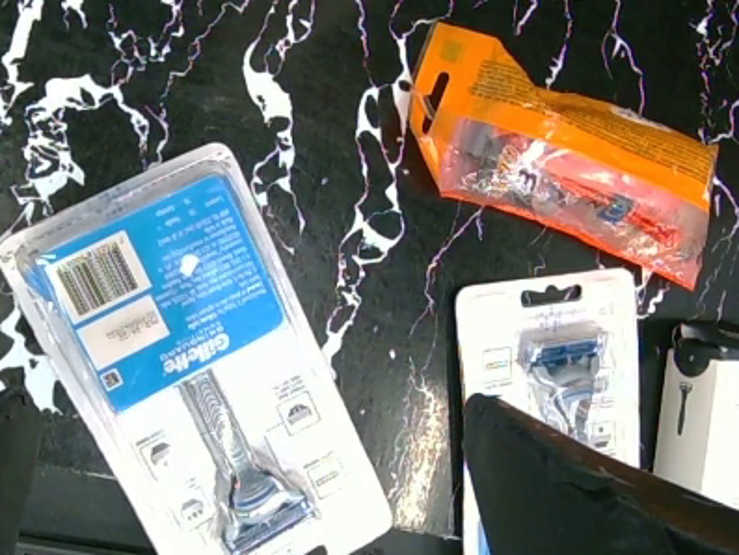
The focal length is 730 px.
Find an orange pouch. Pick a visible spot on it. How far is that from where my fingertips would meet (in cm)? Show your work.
Where the fingertips would meet: at (255, 410), depth: about 14.9 cm
Orange pouch: at (561, 161), depth: about 31.9 cm
Ahead = object depth - fingertip depth = 31.9 - 14.9 = 17.0 cm
Right of the fingertips: about 13.3 cm
Down from the fingertips: about -8.8 cm
Straight-line distance = sqrt(ahead^2 + right^2 + down^2) = sqrt(17.0^2 + 13.3^2 + (-8.8)^2) = 23.3 cm
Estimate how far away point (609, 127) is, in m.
0.32
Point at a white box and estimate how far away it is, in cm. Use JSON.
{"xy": [728, 412], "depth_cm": 35.1}
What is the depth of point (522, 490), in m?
0.12
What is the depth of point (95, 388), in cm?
28.7
